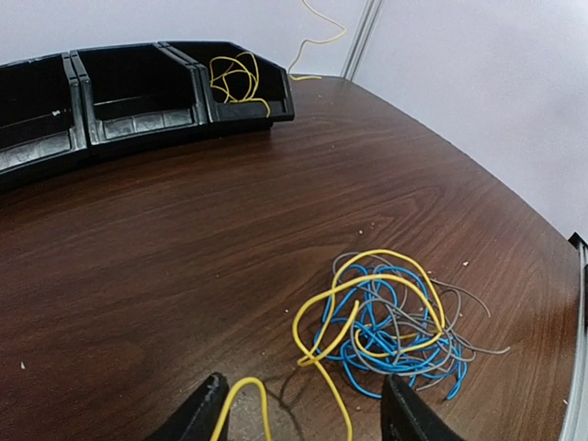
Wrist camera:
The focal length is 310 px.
i need the depth for point (82, 175)
about 23.3 cm
What is the depth value of point (454, 226)?
about 34.6 cm
Under 27 cm from the camera, point (283, 376)?
yes
